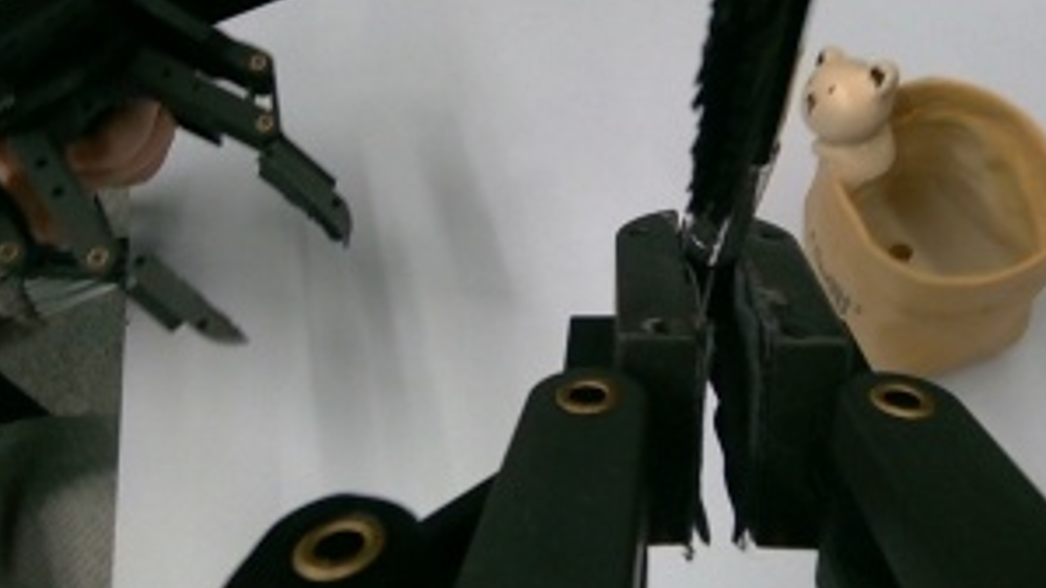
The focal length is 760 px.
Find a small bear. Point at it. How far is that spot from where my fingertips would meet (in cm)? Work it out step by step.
Where the fingertips would meet: pixel (681, 275), depth ~ 11.2 cm
Small bear: pixel (851, 85), depth ~ 21.8 cm
Forward = object depth - fingertip depth = 21.8 - 11.2 = 10.6 cm
Right of the fingertips ~ 5.8 cm
Down from the fingertips ~ -4.7 cm
Total distance = sqrt(forward**2 + right**2 + down**2) = sqrt(10.6**2 + 5.8**2 + (-4.7)**2) = 13.0 cm
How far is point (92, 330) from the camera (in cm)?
128.1
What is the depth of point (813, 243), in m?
0.27
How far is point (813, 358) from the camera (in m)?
0.08
